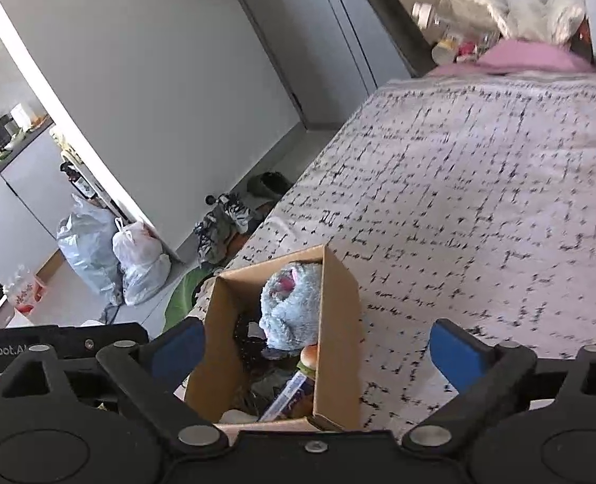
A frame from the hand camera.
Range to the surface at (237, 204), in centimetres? 154.6
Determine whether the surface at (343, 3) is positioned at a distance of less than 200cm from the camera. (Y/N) Y
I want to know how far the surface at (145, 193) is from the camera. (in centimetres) 146.1
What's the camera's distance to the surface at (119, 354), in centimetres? 8.4
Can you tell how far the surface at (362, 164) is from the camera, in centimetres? 67.3
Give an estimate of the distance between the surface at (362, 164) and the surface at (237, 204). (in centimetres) 94.0
